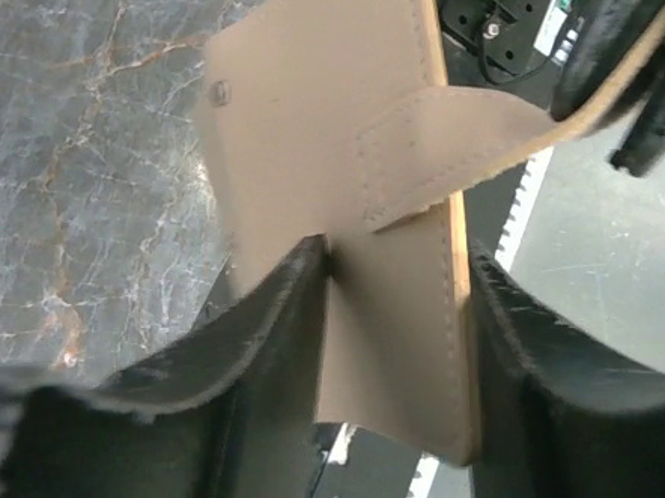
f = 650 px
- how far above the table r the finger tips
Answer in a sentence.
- The drop is 0.204 m.
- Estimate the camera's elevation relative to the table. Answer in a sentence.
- The camera is at 0.338 m.
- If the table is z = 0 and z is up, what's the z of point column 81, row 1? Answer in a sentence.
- Its height is 0.000 m.
